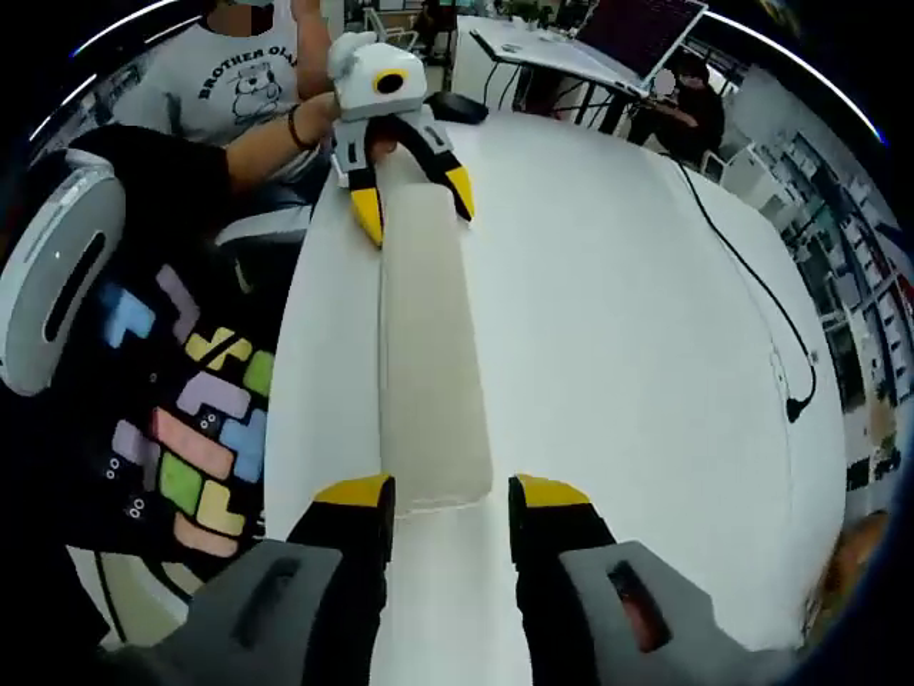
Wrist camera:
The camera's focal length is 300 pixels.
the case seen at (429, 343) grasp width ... 6 cm
